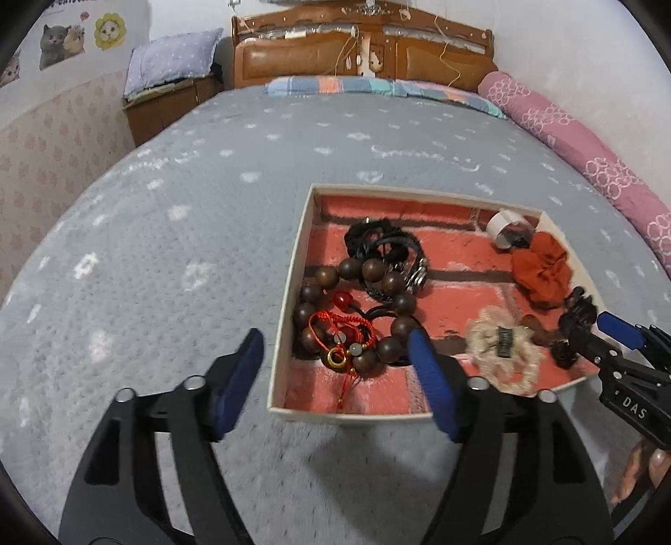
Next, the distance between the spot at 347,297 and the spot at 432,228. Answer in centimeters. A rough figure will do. It comes to 15 cm.
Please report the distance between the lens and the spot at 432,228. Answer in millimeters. Roughly 285 mm from the viewpoint.
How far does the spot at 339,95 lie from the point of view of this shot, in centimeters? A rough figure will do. Depth: 95 cm.
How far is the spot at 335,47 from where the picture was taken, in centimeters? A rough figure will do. It's about 113 cm away.
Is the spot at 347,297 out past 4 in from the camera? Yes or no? yes
